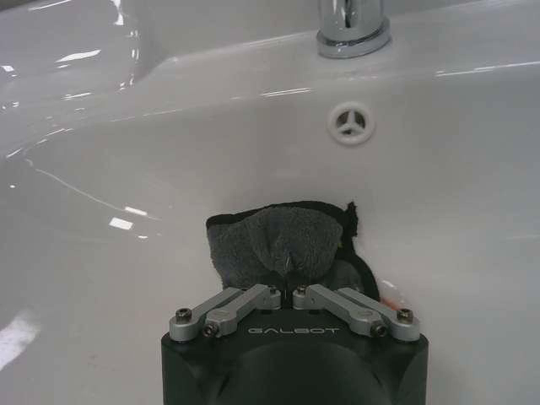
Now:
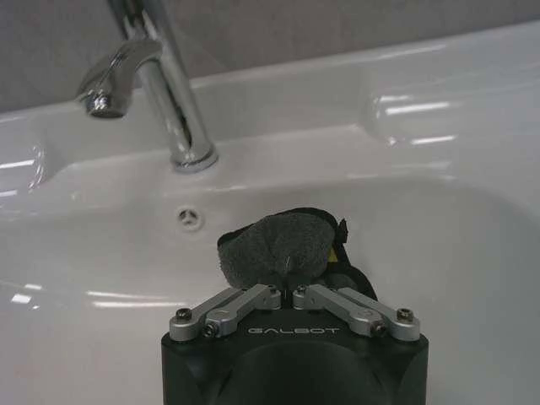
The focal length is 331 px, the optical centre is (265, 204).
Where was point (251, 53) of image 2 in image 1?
out of view
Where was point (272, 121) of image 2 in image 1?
out of view
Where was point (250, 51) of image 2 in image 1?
out of view
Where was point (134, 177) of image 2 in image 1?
[260, 69]
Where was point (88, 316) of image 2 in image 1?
[198, 253]
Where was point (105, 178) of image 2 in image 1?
[218, 72]
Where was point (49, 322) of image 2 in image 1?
[151, 256]
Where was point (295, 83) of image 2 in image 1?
out of view
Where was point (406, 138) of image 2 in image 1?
out of view
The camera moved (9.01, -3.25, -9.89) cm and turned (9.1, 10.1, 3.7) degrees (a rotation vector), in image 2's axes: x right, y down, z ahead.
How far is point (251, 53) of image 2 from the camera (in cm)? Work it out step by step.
In image 1: out of view, so can't triangulate
Depth by eye ≈ 37.8 cm
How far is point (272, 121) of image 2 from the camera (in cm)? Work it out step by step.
In image 1: out of view, so can't triangulate
Depth by eye ≈ 36.8 cm
